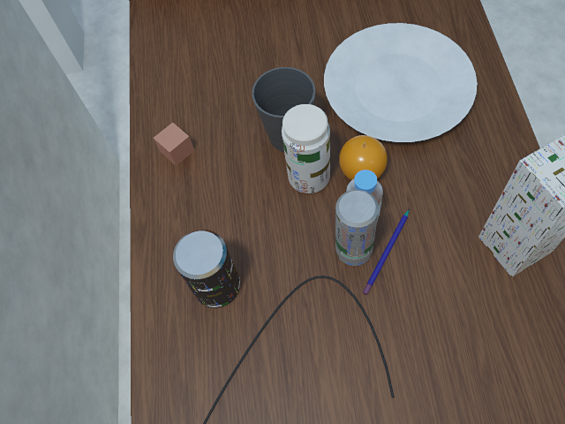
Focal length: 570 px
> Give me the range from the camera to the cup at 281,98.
34.7 inches
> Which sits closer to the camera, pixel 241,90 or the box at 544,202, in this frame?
The box at 544,202
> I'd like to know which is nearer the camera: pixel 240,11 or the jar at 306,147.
The jar at 306,147
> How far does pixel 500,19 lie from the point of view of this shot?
70.2 inches
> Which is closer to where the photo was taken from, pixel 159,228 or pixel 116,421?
Pixel 159,228
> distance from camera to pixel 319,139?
29.2 inches
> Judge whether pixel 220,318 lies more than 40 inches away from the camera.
No
